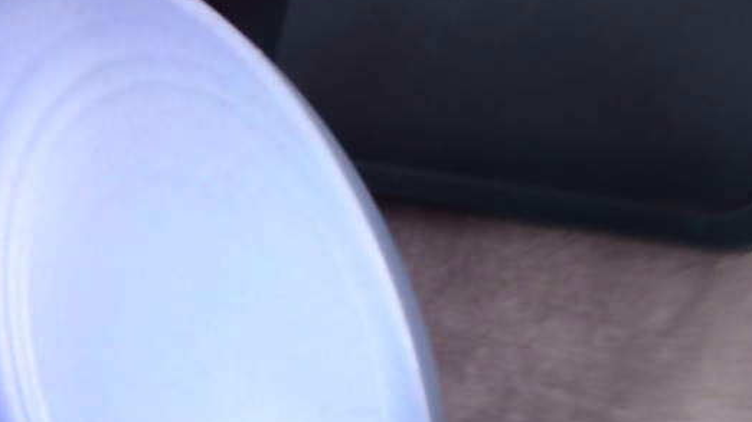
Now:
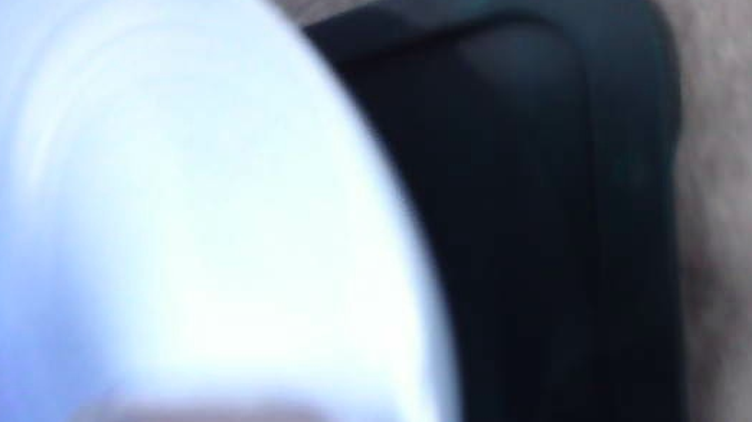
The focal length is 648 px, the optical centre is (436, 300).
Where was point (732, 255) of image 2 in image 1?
out of view
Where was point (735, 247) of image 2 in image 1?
out of view
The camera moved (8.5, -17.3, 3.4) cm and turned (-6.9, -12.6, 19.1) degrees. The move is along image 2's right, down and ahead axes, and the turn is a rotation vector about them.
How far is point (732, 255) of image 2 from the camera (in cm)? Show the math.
Same point in image 1: out of view, so can't triangulate
Depth: about 11.6 cm
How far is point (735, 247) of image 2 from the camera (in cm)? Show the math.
Same point in image 1: out of view, so can't triangulate
Depth: about 11.5 cm
